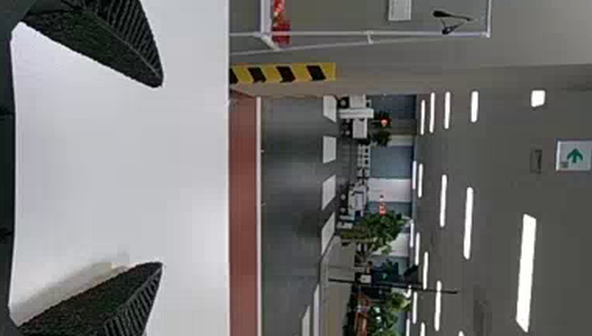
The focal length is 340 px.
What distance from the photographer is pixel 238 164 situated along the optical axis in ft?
9.094

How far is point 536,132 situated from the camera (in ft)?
11.650

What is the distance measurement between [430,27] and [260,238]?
2.330m

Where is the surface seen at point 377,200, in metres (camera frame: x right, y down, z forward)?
(2.638, 1.069, 10.972)

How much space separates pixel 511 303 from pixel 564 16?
139.15 inches

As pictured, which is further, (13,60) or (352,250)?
(352,250)

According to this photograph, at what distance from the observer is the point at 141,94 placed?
1.245 feet

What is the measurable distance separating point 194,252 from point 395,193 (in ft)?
35.604

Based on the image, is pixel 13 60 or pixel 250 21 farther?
pixel 250 21

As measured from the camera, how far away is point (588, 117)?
2.674 meters

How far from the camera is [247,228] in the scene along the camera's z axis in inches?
118.94

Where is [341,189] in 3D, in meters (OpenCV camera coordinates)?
(1.295, 0.629, 9.694)

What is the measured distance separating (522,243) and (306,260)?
301.0 centimetres

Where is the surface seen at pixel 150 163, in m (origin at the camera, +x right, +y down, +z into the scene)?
(-0.171, -0.005, 0.398)

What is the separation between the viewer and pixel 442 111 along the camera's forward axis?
27.476 ft

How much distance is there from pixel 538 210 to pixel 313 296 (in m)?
3.858

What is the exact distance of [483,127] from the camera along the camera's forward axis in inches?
210.33

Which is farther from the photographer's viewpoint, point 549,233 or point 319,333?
point 319,333

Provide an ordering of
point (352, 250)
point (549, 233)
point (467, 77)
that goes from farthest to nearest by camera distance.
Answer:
point (352, 250)
point (549, 233)
point (467, 77)

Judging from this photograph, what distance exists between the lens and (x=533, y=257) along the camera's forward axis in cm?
346.4

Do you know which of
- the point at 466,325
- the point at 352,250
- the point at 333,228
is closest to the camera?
the point at 466,325

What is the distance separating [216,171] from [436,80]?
1.968 meters

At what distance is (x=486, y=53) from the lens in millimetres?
1811
